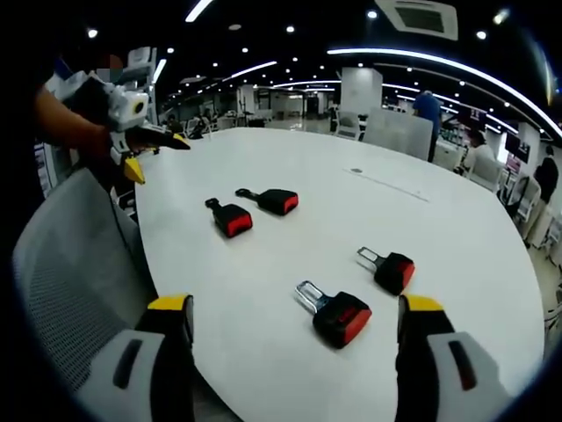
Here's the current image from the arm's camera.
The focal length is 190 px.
distance camera the surface at (298, 113)
1: 1227.6 centimeters
2: 558.9 centimeters
3: 2696.2 centimeters
2
I'd like the distance from the camera to the surface at (232, 175).
1: 13.2 centimeters
2: 107.4 centimeters
3: 53.4 centimeters
4: 26.6 centimeters
3
What is the depth value of the surface at (223, 225)?
1: 125.9 centimeters
2: 28.3 centimeters
3: 59.7 centimeters
2
Is it more than 40 centimeters from the camera to the surface at (209, 170)?
1: No
2: Yes
2
Please give distance of the surface at (298, 113) from the surface at (358, 236).
1: 1202.5 centimeters
2: 633.8 centimeters
3: 334.1 centimeters
4: 2281.3 centimeters
2
The surface at (358, 236): more than 20 centimeters from the lens or not?
1: No
2: Yes
2
